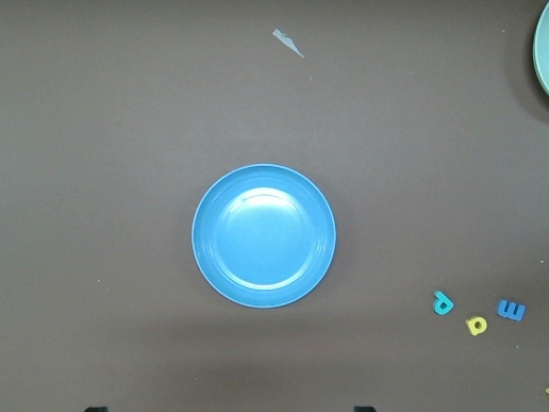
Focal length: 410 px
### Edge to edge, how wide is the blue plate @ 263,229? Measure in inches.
7.7 inches.

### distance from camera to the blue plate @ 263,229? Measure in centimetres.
58.1 centimetres.

